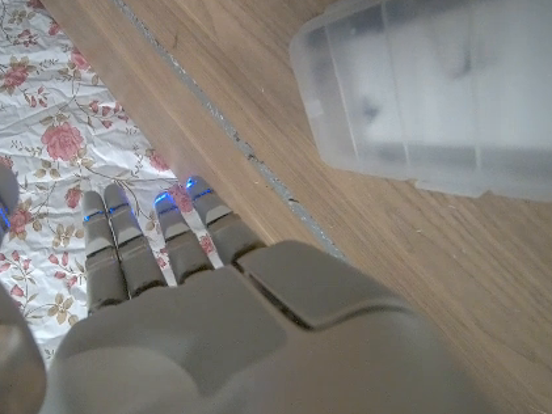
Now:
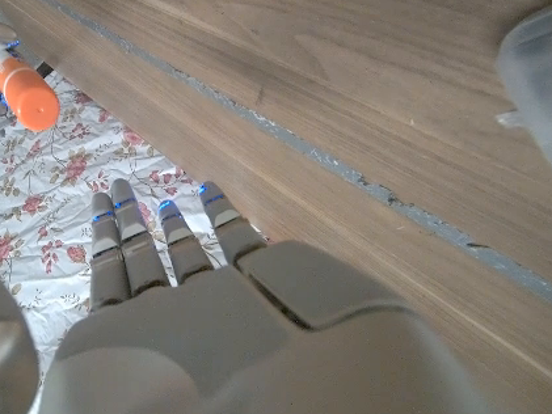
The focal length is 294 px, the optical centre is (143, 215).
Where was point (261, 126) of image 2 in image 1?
[176, 72]
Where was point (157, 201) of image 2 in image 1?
[92, 130]
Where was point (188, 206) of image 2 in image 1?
[119, 142]
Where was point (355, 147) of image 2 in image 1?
[233, 105]
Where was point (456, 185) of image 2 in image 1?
[284, 149]
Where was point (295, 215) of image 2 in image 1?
[198, 164]
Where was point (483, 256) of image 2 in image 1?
[296, 209]
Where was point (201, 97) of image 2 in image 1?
[134, 31]
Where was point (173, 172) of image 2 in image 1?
[112, 106]
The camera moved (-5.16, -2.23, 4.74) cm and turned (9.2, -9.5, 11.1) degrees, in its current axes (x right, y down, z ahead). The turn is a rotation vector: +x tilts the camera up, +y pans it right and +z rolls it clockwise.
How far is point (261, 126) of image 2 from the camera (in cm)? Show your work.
Match in image 1: (176, 72)
Lens distortion: small, but non-square pixels can throw off triangulation
Depth by eye ~ 30.5 cm
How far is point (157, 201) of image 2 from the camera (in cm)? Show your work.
Match in image 1: (92, 130)
Lens distortion: small, but non-square pixels can throw off triangulation
Depth by eye ~ 59.3 cm
